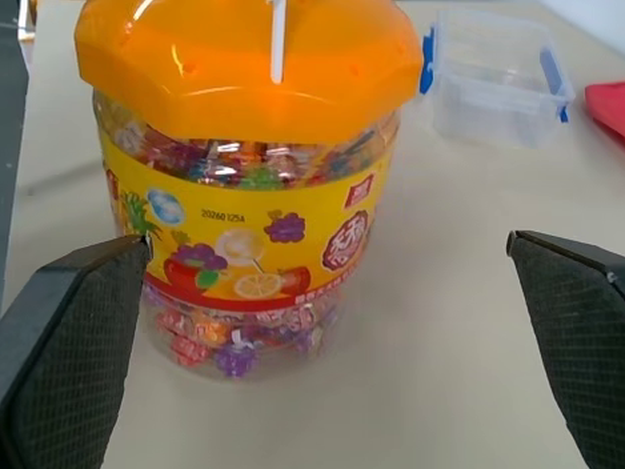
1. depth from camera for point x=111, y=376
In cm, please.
8.1 centimetres.
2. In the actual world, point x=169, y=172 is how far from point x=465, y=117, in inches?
It's about 14.9 inches.
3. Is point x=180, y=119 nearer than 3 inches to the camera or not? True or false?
false
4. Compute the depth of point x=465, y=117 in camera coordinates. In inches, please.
19.8 inches, roughly.
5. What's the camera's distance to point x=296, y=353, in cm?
That's 28.9 centimetres.
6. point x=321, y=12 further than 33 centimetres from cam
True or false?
false
